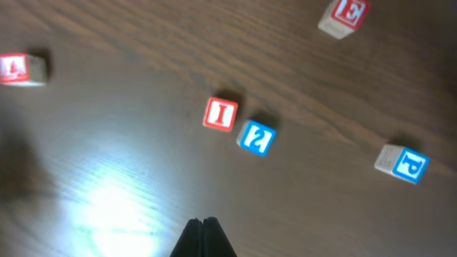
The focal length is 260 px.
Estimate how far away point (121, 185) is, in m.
0.312
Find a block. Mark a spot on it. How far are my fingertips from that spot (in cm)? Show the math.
Where the fingertips would meet: at (198, 237), depth ≈ 9.5 cm
Block: at (401, 162), depth ≈ 26.5 cm
Ahead = object depth − fingertip depth = 26.5 − 9.5 = 17.0 cm
Right of the fingertips ≈ 21.0 cm
Down from the fingertips ≈ -1.4 cm
Distance = √(ahead² + right² + down²) = √(17.0² + 21.0² + (-1.4)²) = 27.1 cm
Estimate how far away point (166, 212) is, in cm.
31.3
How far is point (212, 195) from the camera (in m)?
0.309
